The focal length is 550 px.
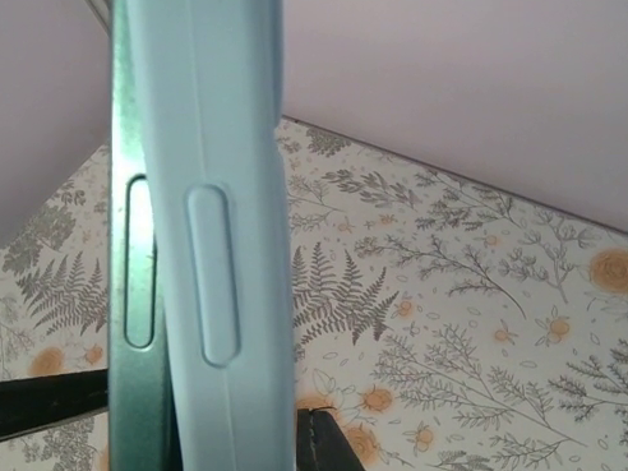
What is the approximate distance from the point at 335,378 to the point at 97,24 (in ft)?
1.863

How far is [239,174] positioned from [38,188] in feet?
2.576

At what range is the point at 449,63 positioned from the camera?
1.424 feet

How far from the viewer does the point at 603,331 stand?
16.36 inches

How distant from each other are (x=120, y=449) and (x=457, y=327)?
0.414 meters

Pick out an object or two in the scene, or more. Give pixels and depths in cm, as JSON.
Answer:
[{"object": "phone", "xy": [132, 132], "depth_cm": 5.2}]

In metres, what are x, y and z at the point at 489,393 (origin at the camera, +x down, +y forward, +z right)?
(0.117, 0.411, 0.128)

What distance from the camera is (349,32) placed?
0.476 metres

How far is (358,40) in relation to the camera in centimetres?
47.8

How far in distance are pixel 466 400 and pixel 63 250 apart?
0.474 meters

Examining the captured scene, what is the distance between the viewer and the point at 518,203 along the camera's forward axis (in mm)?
497

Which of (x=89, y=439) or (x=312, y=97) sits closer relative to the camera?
(x=89, y=439)

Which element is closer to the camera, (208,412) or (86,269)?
(208,412)

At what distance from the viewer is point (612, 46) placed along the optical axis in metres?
0.342

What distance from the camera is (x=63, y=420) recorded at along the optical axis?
0.089 metres

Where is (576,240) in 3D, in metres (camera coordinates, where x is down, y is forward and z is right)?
(0.005, 0.462, 0.212)

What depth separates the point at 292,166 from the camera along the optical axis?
60.1cm

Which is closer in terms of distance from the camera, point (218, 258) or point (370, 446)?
point (218, 258)
